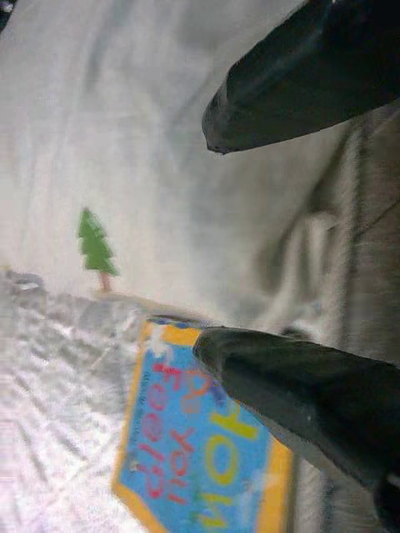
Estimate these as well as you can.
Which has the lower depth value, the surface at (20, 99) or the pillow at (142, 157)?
Of the surface at (20, 99) and the pillow at (142, 157), nearest the camera position is the pillow at (142, 157).
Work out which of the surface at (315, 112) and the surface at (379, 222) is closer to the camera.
Of the surface at (315, 112) and the surface at (379, 222), the shallower in depth is the surface at (315, 112).
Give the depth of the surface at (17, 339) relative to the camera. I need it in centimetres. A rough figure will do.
The z-distance from the camera to the surface at (17, 339) is 77 centimetres.
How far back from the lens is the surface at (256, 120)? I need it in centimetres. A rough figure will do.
From the viewpoint of this photo, the surface at (256, 120) is 8 centimetres away.
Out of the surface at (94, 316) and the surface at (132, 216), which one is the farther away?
Of the surface at (94, 316) and the surface at (132, 216), the one farther from the camera is the surface at (94, 316).
